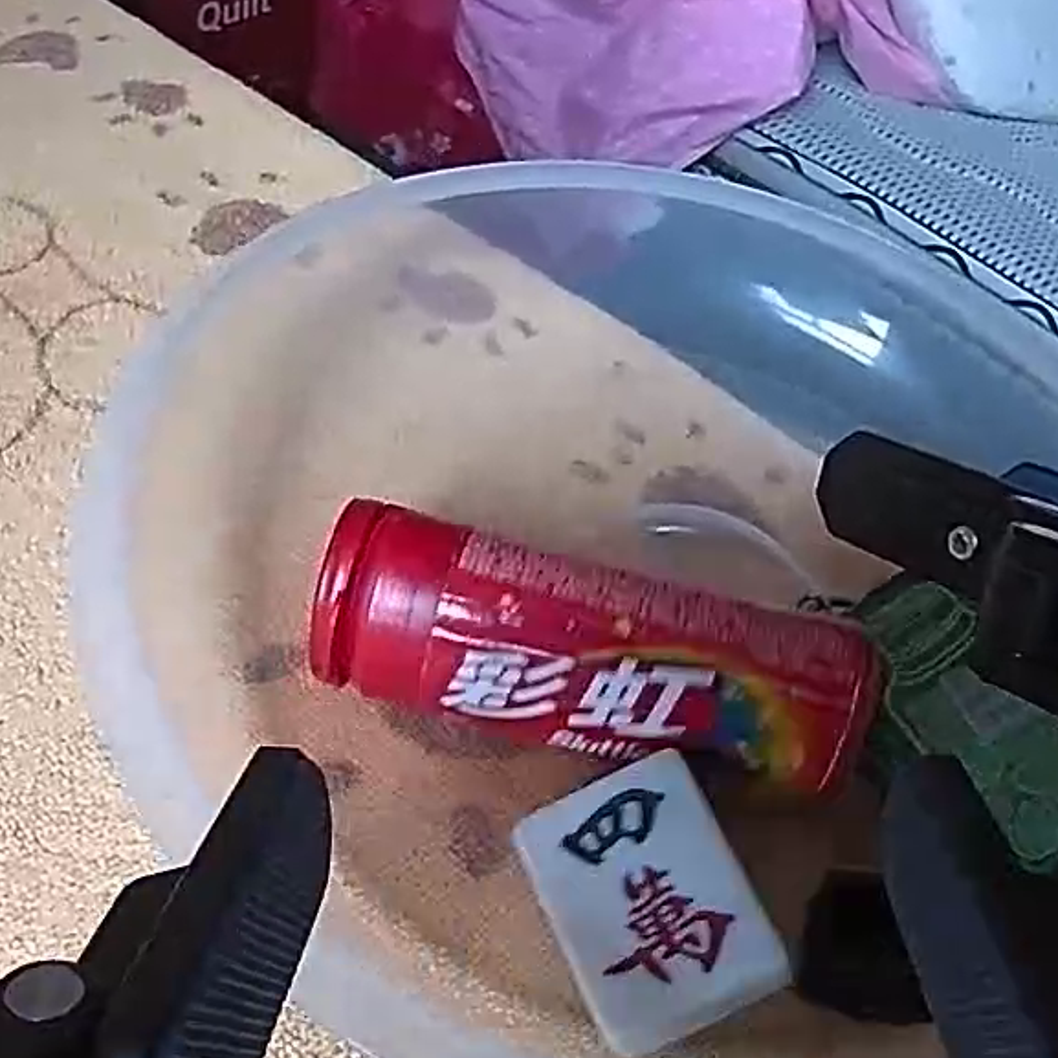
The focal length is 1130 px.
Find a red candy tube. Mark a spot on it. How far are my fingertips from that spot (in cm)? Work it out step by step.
Where the fingertips would meet: at (597, 776), depth ≈ 13.1 cm
Red candy tube: at (591, 657), depth ≈ 17.5 cm
Ahead = object depth - fingertip depth = 17.5 - 13.1 = 4.4 cm
Right of the fingertips ≈ -0.1 cm
Down from the fingertips ≈ -0.7 cm
Distance = sqrt(ahead^2 + right^2 + down^2) = sqrt(4.4^2 + (-0.1)^2 + (-0.7)^2) = 4.5 cm
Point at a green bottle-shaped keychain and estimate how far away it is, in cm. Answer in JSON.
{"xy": [1022, 758], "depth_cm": 19.0}
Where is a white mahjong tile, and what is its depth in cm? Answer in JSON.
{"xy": [664, 904], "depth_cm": 15.9}
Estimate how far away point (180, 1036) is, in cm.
7.3
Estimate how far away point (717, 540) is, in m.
0.239
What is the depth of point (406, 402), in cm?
24.7
